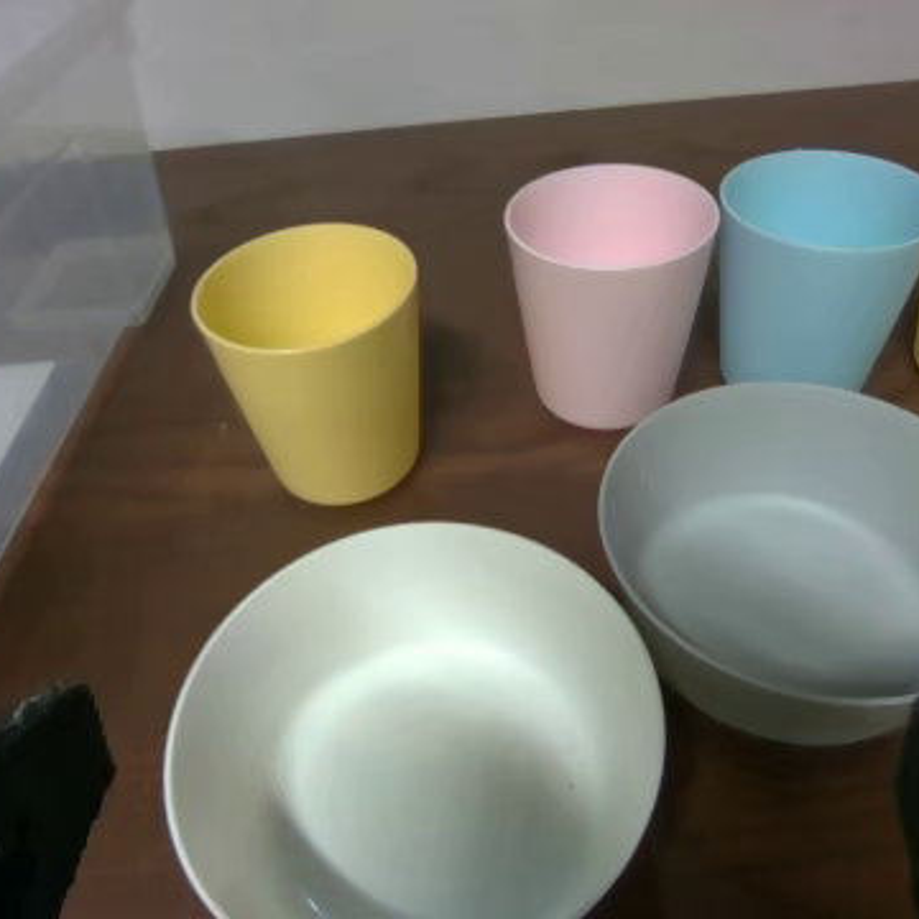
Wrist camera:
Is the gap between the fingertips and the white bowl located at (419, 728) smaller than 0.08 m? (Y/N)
N.
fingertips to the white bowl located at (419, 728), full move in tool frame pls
Left 0.021 m, down 0.102 m and forward 0.115 m.
